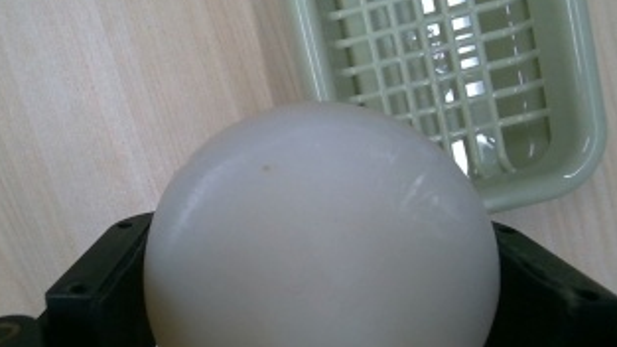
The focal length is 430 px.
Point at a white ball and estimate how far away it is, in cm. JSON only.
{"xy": [322, 261], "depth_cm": 6.9}
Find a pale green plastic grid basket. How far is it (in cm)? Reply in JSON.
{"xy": [450, 48], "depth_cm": 14.8}
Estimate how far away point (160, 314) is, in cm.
7.7
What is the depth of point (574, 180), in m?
0.130
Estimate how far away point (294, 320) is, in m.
0.071
